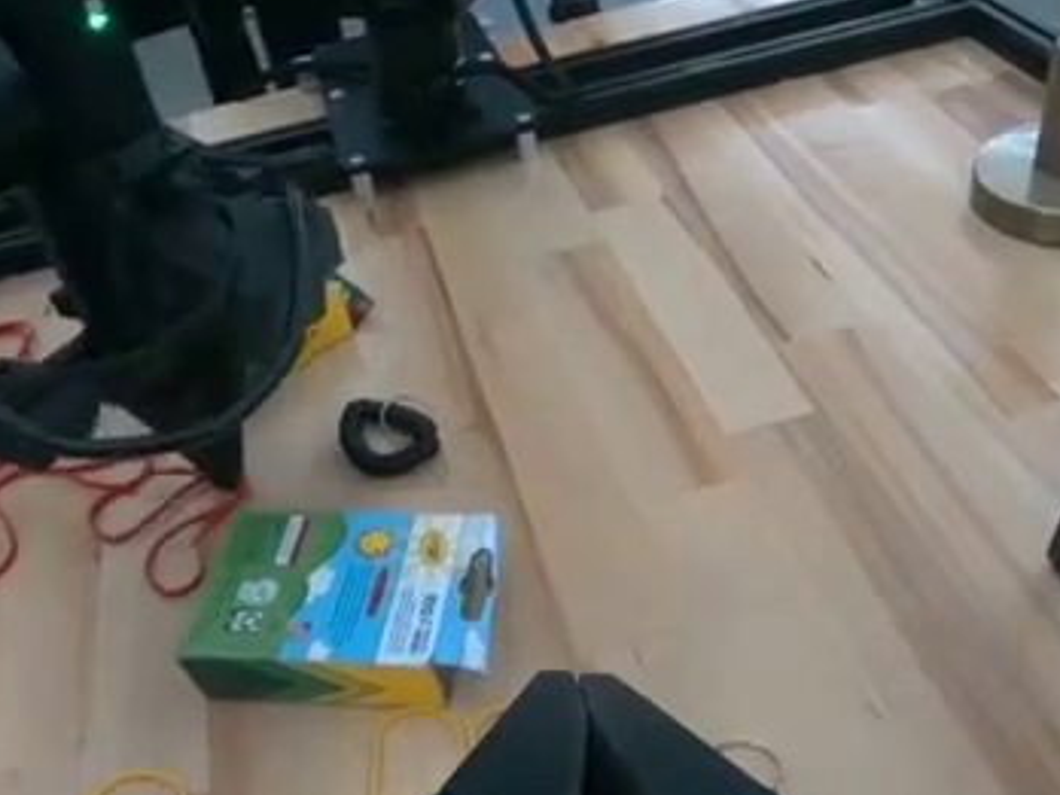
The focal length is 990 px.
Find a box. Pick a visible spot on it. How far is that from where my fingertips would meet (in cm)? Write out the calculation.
Where the fingertips would meet: at (592, 709), depth ~ 10.9 cm
Box: at (345, 595), depth ~ 36.3 cm
Ahead = object depth - fingertip depth = 36.3 - 10.9 = 25.4 cm
Right of the fingertips ~ -6.6 cm
Down from the fingertips ~ 0.1 cm
Straight-line distance = sqrt(ahead**2 + right**2 + down**2) = sqrt(25.4**2 + (-6.6)**2 + 0.1**2) = 26.2 cm
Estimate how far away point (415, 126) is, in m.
0.62
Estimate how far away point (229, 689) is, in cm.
36.6
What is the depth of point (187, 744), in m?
0.36
